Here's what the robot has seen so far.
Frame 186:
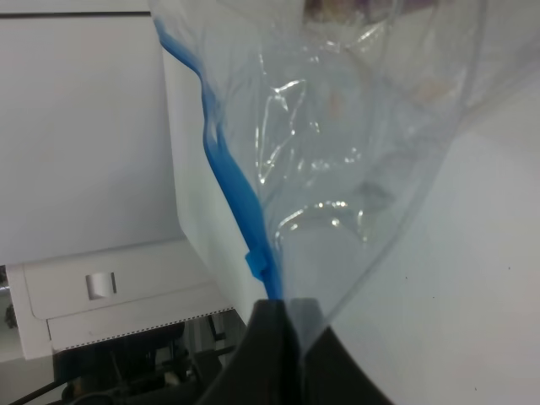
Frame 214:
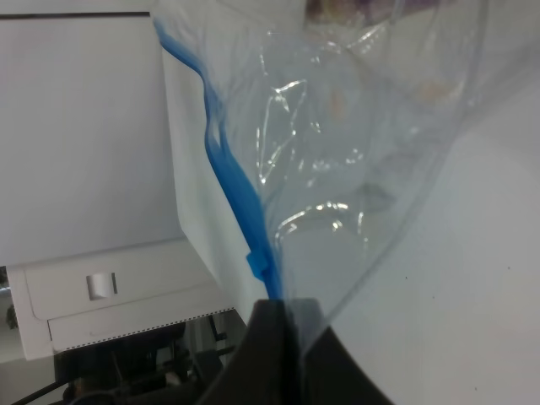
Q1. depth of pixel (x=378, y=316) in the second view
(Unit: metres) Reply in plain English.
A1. It's 0.325 meters away.

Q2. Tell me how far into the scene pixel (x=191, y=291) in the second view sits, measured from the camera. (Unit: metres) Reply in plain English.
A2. It's 1.226 meters away.

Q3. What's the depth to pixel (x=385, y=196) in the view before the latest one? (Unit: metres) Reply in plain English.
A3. Its depth is about 0.290 meters.

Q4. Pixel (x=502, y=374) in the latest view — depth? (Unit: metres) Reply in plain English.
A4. The depth is 0.237 meters.

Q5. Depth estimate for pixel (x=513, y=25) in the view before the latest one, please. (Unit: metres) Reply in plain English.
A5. 0.204 meters from the camera.

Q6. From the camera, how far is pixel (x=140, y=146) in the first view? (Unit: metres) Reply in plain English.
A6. I'd estimate 0.840 meters.

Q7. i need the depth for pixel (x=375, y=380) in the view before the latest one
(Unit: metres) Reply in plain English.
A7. Somewhere near 0.337 meters.

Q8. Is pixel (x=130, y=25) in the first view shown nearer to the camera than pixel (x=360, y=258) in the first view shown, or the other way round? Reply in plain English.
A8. Pixel (x=360, y=258) in the first view shown is closest.

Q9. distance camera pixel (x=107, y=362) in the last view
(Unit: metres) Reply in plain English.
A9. Its depth is about 2.310 meters.

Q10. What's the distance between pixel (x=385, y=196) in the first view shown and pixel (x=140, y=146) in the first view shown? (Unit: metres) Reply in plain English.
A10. Around 0.623 meters.

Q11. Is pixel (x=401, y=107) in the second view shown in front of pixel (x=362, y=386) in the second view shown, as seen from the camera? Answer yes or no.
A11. no

